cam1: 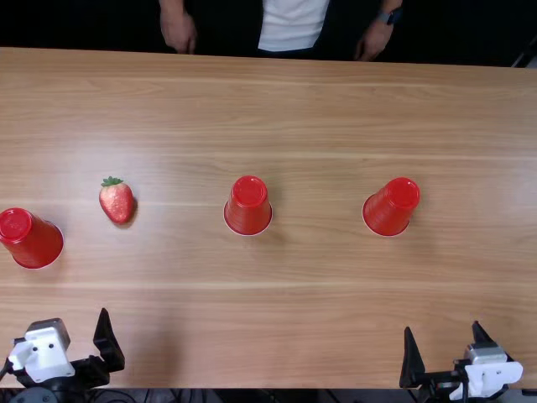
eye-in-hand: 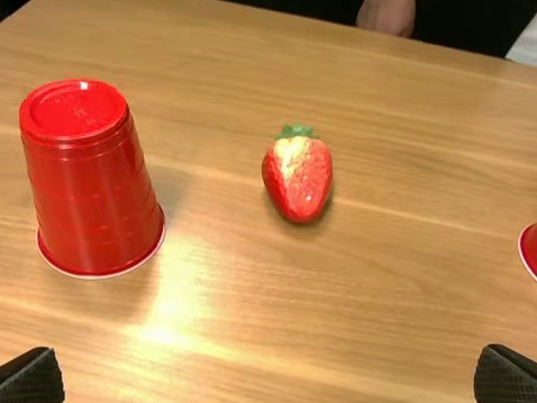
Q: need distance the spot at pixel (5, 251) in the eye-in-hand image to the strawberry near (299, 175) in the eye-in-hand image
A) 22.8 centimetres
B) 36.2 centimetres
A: A
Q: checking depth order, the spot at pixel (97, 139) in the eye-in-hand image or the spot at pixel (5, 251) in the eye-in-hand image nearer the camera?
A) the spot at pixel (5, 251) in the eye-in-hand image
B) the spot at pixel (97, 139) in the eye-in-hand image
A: B
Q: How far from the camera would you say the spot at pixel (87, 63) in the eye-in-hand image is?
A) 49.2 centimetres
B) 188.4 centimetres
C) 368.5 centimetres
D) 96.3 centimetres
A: A
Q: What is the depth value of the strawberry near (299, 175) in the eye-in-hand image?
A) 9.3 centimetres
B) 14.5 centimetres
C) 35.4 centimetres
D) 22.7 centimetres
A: C
